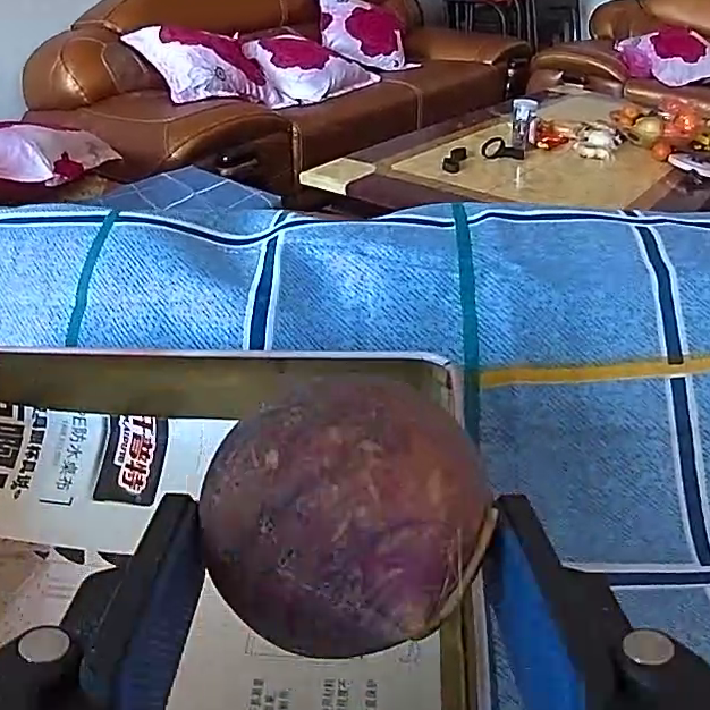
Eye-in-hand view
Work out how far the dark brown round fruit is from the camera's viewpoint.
99 millimeters

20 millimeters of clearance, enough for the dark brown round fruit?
No

